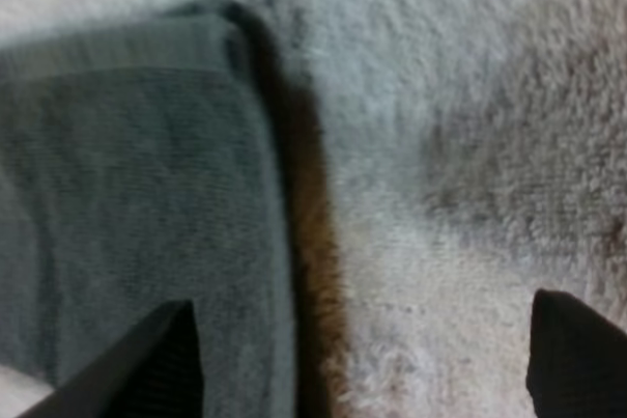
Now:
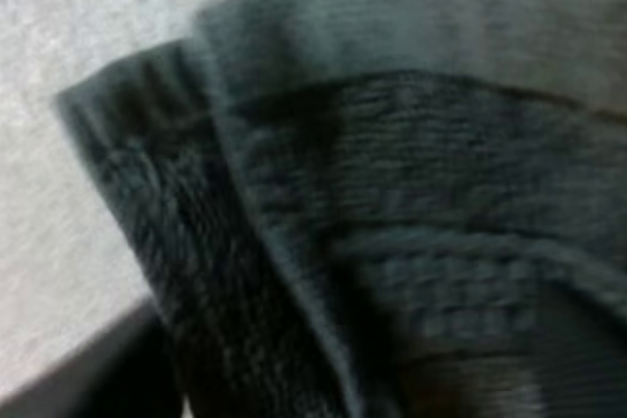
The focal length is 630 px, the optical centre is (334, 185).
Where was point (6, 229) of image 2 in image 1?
out of view
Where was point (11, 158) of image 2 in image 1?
out of view
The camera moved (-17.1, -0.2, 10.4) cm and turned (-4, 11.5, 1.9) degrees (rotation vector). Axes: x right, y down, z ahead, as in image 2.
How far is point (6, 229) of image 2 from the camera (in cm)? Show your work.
Same point in image 1: out of view, so can't triangulate
Depth by eye: about 19.8 cm
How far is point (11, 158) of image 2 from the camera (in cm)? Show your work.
Same point in image 1: out of view, so can't triangulate
Depth by eye: about 18.6 cm
